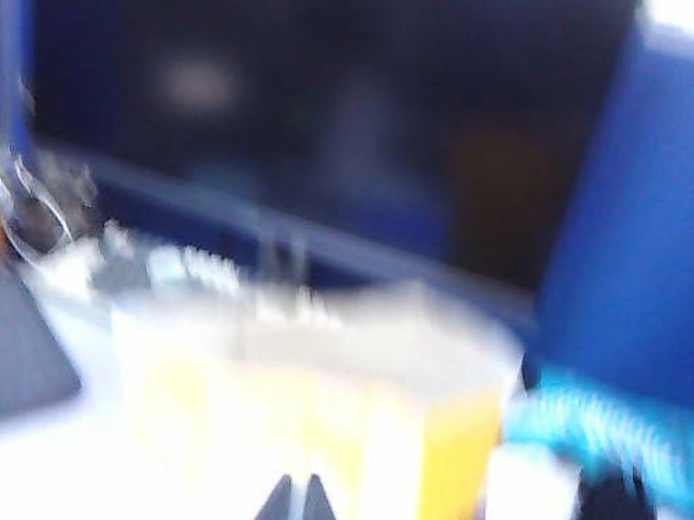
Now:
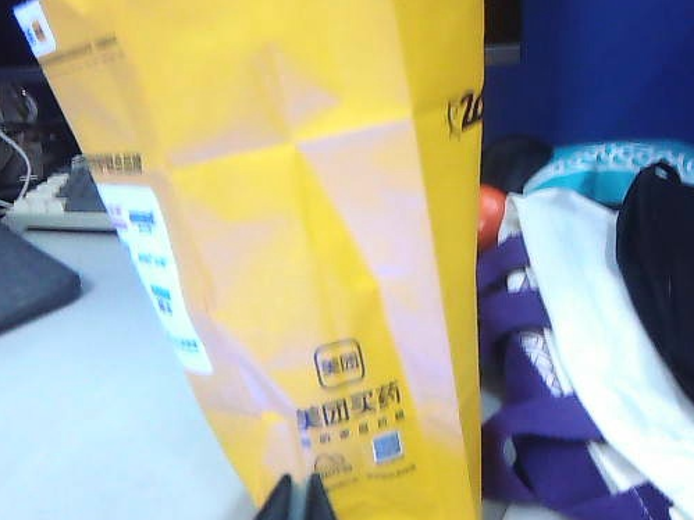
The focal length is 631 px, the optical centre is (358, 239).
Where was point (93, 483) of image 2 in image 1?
out of view
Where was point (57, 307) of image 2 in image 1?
[55, 409]
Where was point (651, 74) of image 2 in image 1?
[648, 337]
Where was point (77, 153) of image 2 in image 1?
[112, 221]
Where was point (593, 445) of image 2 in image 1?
out of view
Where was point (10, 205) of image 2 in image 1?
[37, 261]
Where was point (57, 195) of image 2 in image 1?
[84, 269]
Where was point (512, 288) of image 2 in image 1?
out of view
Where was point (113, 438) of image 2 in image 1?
out of view
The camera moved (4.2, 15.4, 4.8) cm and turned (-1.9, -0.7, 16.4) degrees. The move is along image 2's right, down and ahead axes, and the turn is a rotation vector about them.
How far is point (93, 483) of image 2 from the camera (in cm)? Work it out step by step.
In image 1: out of view, so can't triangulate
Depth: about 36.9 cm
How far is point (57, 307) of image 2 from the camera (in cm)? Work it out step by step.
In image 1: (55, 409)
Lens distortion: small
Corrected for the turn = (55, 409) rotated by (1.9, 0.7, -16.4) degrees = (124, 462)
Shift in y = 462 - 307 = 155 px
Pixels from centre = 462 - 239 = 223 px
Depth = (focal length * move down - pixels from centre * move ahead) / shift = (631 * 15.4 - 223 * 4.8) / 155 = (9717.4 - 1070.4) / 155 = 8647 / 155 = 55.8 cm
